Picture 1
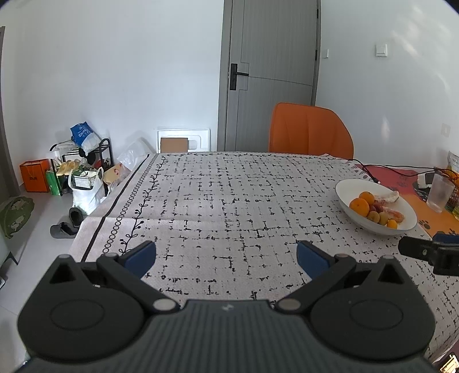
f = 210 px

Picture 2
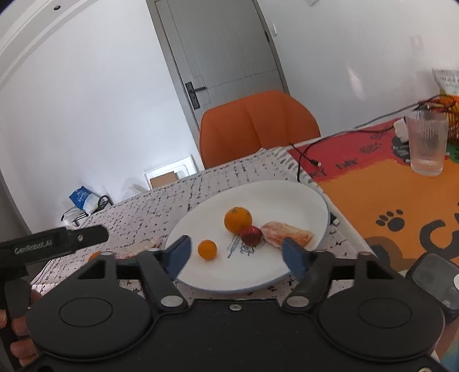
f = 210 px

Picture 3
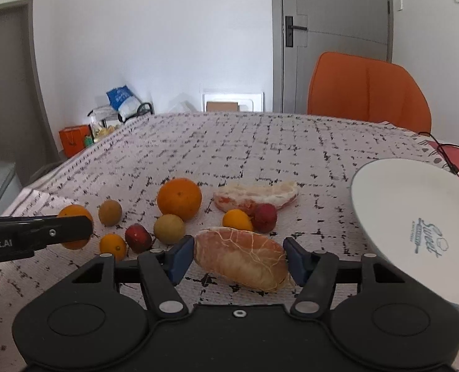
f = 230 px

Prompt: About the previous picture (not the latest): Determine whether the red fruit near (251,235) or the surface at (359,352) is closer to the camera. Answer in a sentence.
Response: When the red fruit near (251,235) and the surface at (359,352) are compared by distance to the camera, the closer is the surface at (359,352).

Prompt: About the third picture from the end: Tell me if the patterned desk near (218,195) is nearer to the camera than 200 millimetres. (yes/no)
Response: no

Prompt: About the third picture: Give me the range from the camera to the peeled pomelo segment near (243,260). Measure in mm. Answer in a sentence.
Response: The picture puts the peeled pomelo segment near (243,260) at a depth of 124 millimetres.

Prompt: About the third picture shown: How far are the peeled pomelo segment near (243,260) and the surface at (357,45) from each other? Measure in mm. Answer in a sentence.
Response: The real-world distance between the peeled pomelo segment near (243,260) and the surface at (357,45) is approximately 1713 millimetres.

